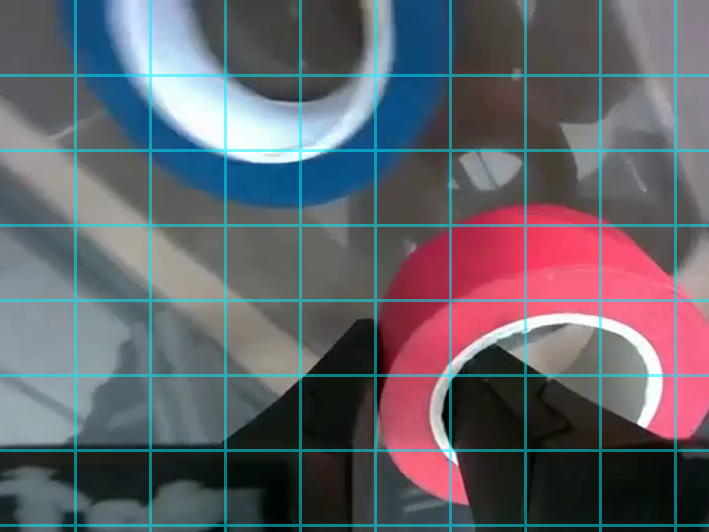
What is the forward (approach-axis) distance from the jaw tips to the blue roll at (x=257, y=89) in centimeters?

1.9

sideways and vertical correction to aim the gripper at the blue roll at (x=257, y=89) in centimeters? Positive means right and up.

[-3.7, 5.5]

